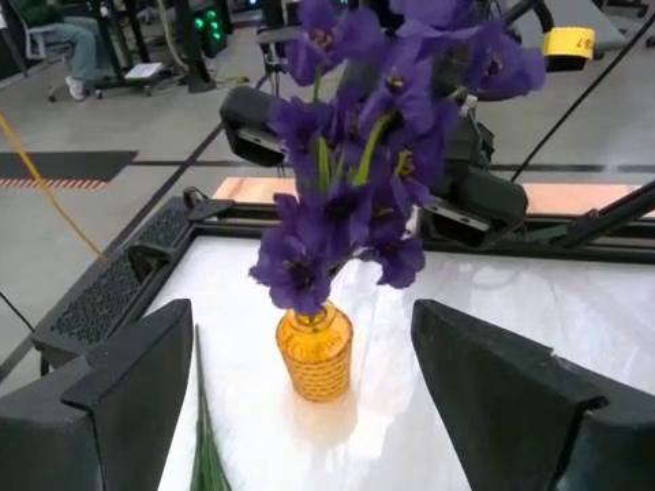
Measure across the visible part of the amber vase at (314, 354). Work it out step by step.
Real size ≈ 6.2 cm
Edges: (284, 360), (351, 347)
Size in pixels = √((351 − 284)² + (360 − 347)²) = 68 px
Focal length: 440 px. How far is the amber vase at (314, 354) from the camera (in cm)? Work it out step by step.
Distance = focal length × real size ÷ size in pixels = 440 × 6.2 ÷ 68 = 40.1 cm
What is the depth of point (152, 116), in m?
3.832
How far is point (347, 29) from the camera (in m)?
0.167
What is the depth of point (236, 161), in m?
2.880
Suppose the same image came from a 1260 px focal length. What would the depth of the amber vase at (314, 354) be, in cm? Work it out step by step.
Distance = focal length × real size ÷ size in pixels = 1260 × 6.2 ÷ 68 = 114.9 cm
